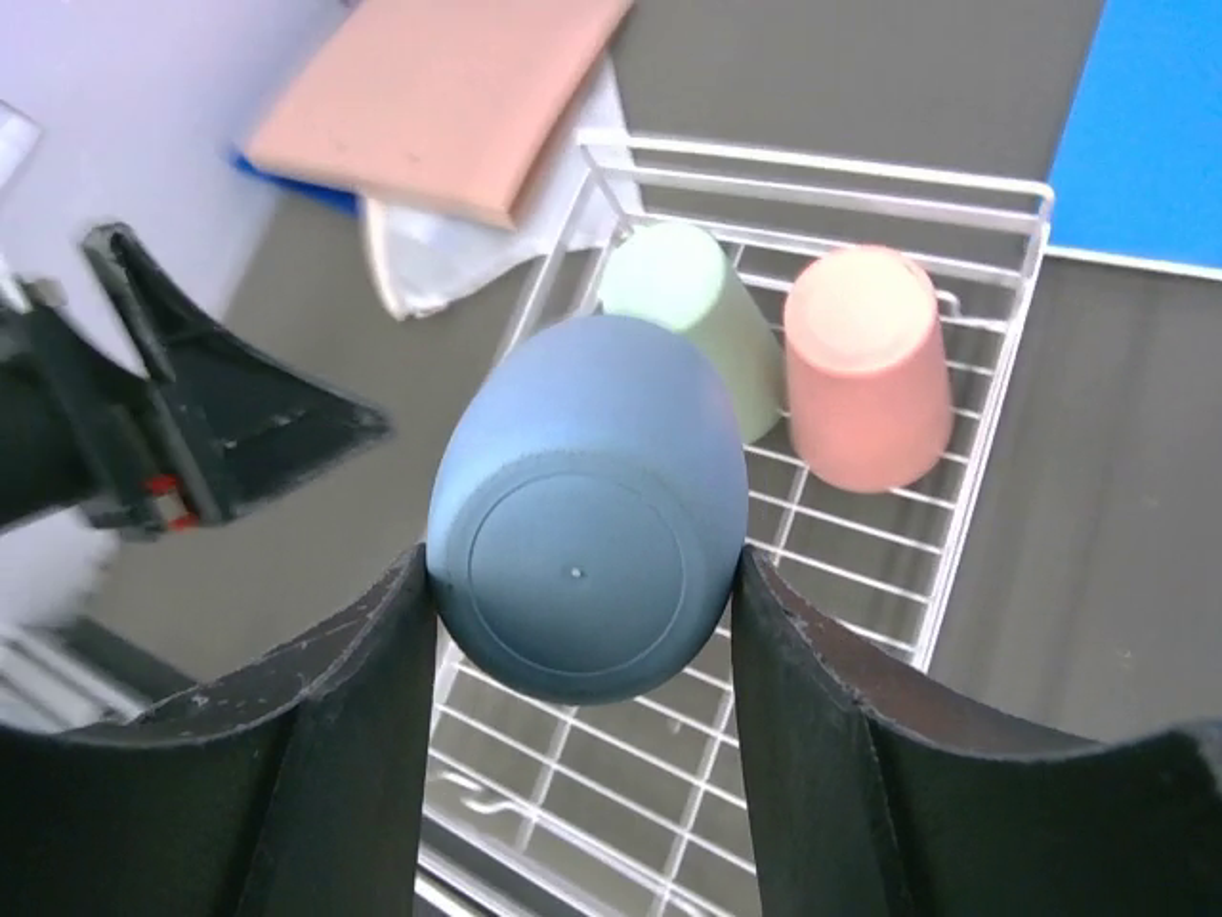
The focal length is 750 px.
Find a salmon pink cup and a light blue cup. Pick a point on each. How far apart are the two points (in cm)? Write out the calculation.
Salmon pink cup: pixel (869, 363), depth ≈ 29.8 cm
Light blue cup: pixel (583, 507), depth ≈ 12.4 cm
Offset in the image plane ≈ 11.8 cm
Depth offset = 29.8 - 12.4 = 17.4 cm
Total distance = √(offset in the image plane² + depth offset²) = √(11.8² + 17.4²) = 21.0 cm
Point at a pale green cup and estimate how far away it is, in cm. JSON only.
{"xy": [690, 308], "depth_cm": 33.3}
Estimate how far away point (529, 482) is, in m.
0.123
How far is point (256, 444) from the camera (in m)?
0.271
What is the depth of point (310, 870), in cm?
7.2
